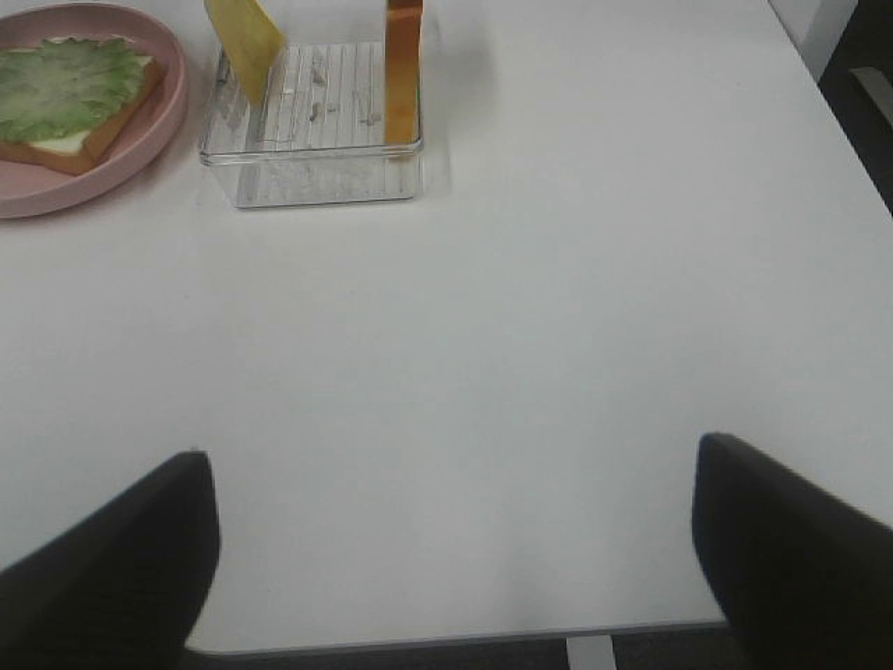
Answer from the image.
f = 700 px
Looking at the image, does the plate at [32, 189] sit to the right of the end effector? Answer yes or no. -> No
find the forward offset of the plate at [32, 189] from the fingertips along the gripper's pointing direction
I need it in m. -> That'd be 0.353 m.
